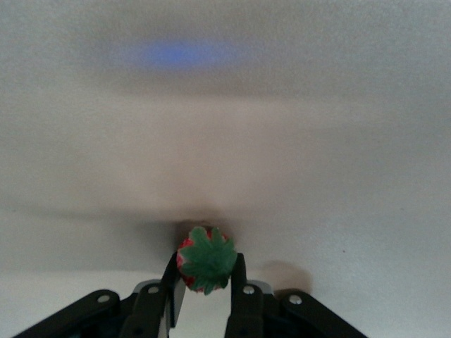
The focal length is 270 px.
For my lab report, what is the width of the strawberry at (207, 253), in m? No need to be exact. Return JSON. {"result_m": 0.03}
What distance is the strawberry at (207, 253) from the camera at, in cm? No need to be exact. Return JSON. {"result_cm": 13}
